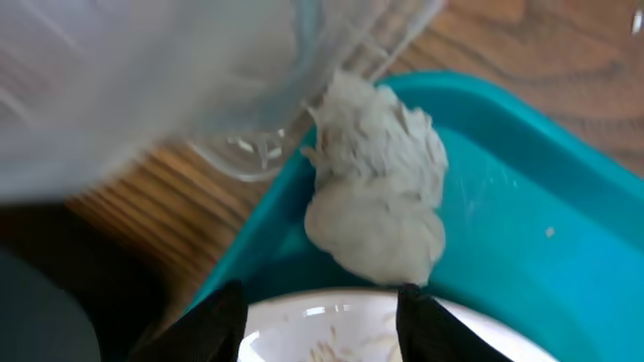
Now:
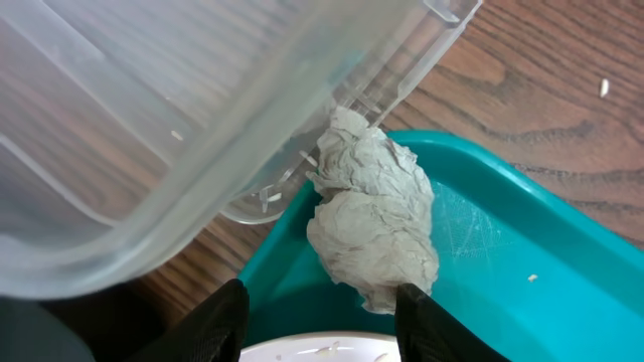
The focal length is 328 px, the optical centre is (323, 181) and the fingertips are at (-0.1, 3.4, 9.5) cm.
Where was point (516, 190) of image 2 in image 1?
[537, 137]
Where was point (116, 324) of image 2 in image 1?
[114, 286]
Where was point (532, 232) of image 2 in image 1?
[552, 183]
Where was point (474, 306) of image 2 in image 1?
[486, 266]
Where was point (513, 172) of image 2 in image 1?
[534, 115]
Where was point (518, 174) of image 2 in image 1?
[539, 117]
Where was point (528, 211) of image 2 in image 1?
[550, 160]
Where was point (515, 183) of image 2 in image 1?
[536, 128]
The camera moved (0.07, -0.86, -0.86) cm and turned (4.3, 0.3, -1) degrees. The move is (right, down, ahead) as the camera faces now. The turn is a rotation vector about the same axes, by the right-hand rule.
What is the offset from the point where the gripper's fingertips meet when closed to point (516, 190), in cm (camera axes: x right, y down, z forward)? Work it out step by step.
In image 1: (537, 137)
Lens distortion: small
Without the rotation = (537, 137) rotated by (-4.3, -0.3, 1) degrees = (534, 166)
Shift in y = 166 − 190 = -24 px
Pixels from centre = 166 − 181 = -15 px
Depth = (focal length × move down − pixels from centre × move ahead) / shift = (328 × (-0.86) − (-15) × (-0.86)) / (-24) = (-282.08 − 12.9) / (-24) = -294.98 / (-24) = 12.3 cm
Right of the camera = (x − centre x) × depth / focal length = (516 − 323) × 12.3 / 328 = 7.2 cm
Down from the camera = (y − centre y) × depth / focal length = (190 − 181) × 12.3 / 328 = 0.3 cm
From the fingertips = (right, down, depth) − fingertips = (7.2, 0.3, 12.3) − (-0.1, 3.4, 9.5) = (7.3, -3.1, 2.8) cm
Would the fingertips close on that exact spot? no
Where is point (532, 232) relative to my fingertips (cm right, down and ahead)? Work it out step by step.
In image 1: (552, 183)
Lens distortion: small, but the parallax is too slight for a reliable depth
Depth by eye ≈ 12.3 cm
Right of the camera ≈ 8.0 cm
Down from the camera ≈ 1.9 cm
From the fingertips = (right, down, depth) − fingertips = (8.0, 1.9, 12.3) − (-0.1, 3.4, 9.5) = (8.1, -1.5, 2.8) cm
Would the fingertips close on that exact spot? no
